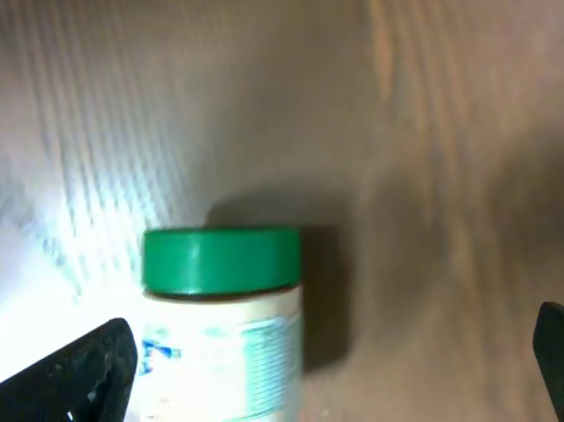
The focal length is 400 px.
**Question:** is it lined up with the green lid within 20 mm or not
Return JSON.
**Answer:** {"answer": false}

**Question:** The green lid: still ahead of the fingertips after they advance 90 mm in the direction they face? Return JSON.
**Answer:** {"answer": false}

